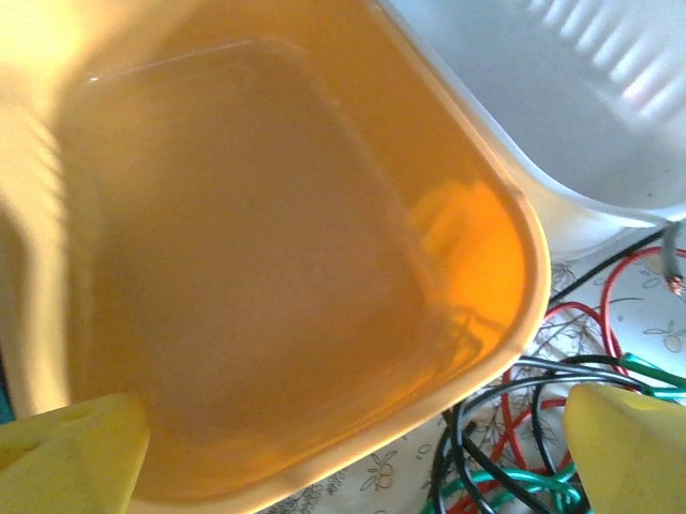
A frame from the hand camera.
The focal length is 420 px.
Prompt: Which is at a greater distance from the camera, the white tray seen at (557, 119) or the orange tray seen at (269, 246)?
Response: The white tray.

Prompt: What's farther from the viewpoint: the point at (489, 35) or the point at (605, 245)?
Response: The point at (489, 35).

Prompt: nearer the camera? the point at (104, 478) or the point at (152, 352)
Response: The point at (104, 478).

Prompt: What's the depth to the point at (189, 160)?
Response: About 21.6cm.

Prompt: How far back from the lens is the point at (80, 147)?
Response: About 21.3cm.

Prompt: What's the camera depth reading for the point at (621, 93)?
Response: About 25.6cm.

